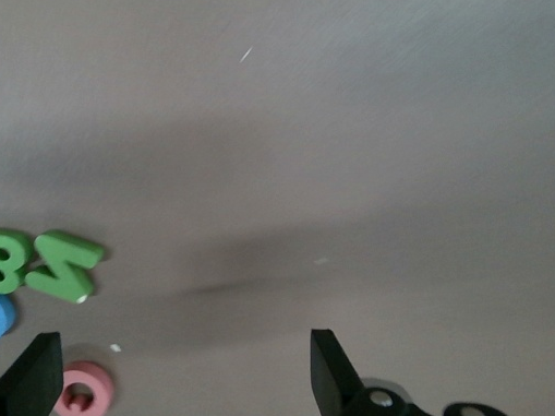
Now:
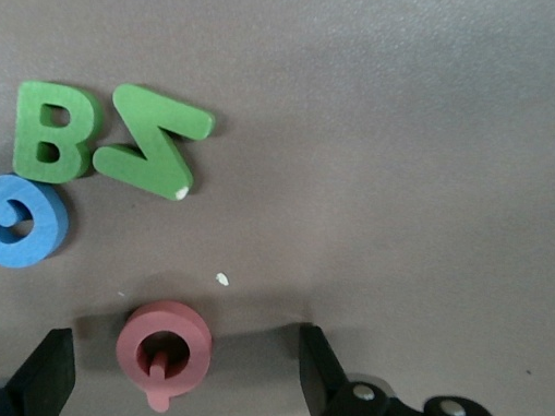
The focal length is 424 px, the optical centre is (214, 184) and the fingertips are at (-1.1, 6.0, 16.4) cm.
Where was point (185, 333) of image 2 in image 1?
[91, 383]
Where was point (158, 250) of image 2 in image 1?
[73, 330]
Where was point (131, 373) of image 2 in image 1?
[59, 409]
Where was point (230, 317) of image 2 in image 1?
[123, 370]
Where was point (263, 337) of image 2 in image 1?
[145, 383]
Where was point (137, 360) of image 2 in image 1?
[63, 401]
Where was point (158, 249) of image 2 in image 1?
[73, 330]
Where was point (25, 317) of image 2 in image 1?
out of view
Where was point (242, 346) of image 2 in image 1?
[135, 388]
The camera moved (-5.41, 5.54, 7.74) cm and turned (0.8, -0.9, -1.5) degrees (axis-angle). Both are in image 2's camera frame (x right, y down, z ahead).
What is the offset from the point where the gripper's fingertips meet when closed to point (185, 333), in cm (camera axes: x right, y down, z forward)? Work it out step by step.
In image 1: (91, 383)
Lens distortion: small
With the camera's turn undone = (91, 383) rotated by (-0.8, 0.9, 1.5) degrees = (92, 386)
Disparity in x = 92 − 185 = -93 px
Pixels from centre = 92 − 214 = -122 px
Depth = (focal length × move right − pixels from centre × move ahead) ÷ disparity = (424 × (-5.41) − (-122) × 7.74) ÷ (-93) = (-2293.84 − (-944.28)) ÷ (-93) = -1349.56 ÷ (-93) = 14.5 cm
Right of the camera = (x − centre x) × depth ÷ focal length = (185 − 214) × 14.5 ÷ 424 = -1.0 cm
Down from the camera = (y − centre y) × depth ÷ focal length = (333 − 184) × 14.5 ÷ 424 = 5.1 cm
Offset = (right, down, depth) − fingertips = (-1.0, 5.1, 14.5) − (-1.1, 6.0, 16.4) = (0.1, -0.9, -1.9) cm
Would closing now pinch that exact spot? maybe
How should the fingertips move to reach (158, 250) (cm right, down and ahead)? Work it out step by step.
In image 1: (73, 330)
Lens distortion: small
With the camera's turn undone = (73, 330) rotated by (-0.8, 0.9, 1.5) degrees = (76, 332)
Disparity in x = 76 − 158 = -82 px
Pixels from centre = 76 − 214 = -138 px
Depth = (focal length × move right − pixels from centre × move ahead) ÷ disparity = (424 × (-5.41) − (-138) × 7.74) ÷ (-82) = (-2293.84 − (-1068.12)) ÷ (-82) = -1225.72 ÷ (-82) = 14.9 cm
Right of the camera = (x − centre x) × depth ÷ focal length = (158 − 214) × 14.9 ÷ 424 = -2.0 cm
Down from the camera = (y − centre y) × depth ÷ focal length = (250 − 184) × 14.9 ÷ 424 = 2.3 cm
Offset = (right, down, depth) − fingertips = (-2.0, 2.3, 14.9) − (-1.1, 6.0, 16.4) = (-0.9, -3.7, -1.5) cm
Would closing now pinch that exact spot? no
